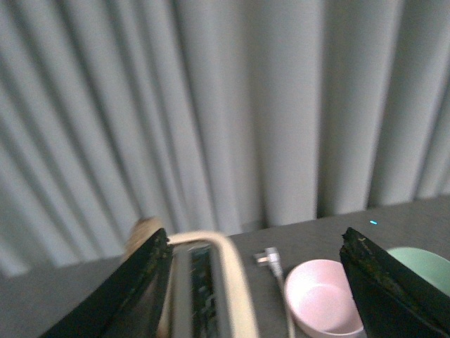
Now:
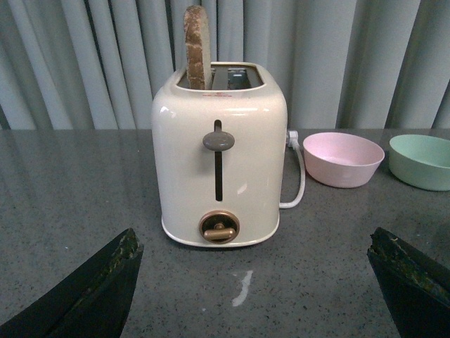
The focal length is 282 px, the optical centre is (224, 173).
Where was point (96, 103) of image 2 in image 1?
[51, 245]
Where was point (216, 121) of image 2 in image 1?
out of view
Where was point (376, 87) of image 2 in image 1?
[351, 177]
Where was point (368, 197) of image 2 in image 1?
out of view
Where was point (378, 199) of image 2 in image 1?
out of view
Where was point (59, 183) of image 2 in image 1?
out of view
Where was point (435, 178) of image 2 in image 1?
hidden
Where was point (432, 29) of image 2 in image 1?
[398, 119]
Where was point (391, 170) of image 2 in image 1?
hidden
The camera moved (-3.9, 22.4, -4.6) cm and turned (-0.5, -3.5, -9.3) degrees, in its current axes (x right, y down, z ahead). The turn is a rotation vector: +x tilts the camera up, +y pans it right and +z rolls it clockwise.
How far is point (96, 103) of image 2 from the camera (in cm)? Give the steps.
In image 1: (51, 245)
Lens distortion: small
With the camera's turn undone = (51, 245) rotated by (0.5, 3.5, 9.3) degrees = (65, 213)
Shift in y = 213 - 103 = 110 px
Pixels from centre = 213 - 173 = 40 px
Depth = (focal length · move down - pixels from centre · move ahead) / shift = (282 · 22.4 - 40 · (-4.6)) / 110 = (6316.8 - (-184)) / 110 = 6500.8 / 110 = 59.1 cm
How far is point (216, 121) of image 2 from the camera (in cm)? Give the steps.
In image 1: out of view, so can't triangulate
Depth ≈ 22.4 cm
